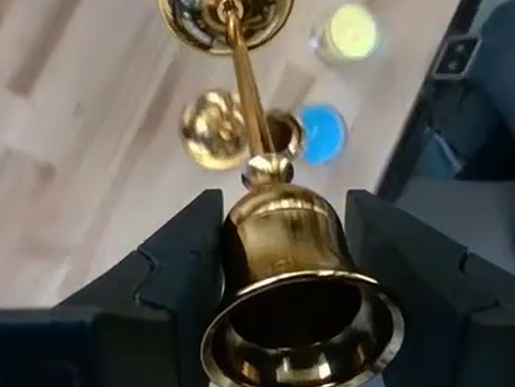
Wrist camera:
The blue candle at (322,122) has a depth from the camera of 40.5 cm.
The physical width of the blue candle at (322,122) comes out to 3.6 cm.
